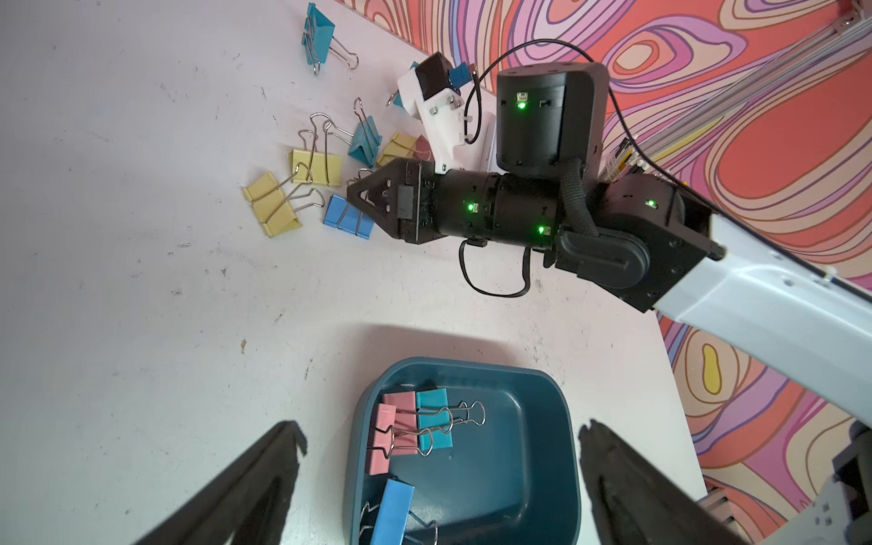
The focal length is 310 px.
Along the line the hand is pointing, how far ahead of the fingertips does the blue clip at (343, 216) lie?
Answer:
Around 9.9 in
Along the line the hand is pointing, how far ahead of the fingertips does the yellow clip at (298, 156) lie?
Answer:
Around 10.5 in
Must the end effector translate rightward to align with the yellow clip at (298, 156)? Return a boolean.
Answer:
False
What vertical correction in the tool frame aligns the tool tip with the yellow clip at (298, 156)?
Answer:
Up by 1.7 in
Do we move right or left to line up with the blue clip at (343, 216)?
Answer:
Left
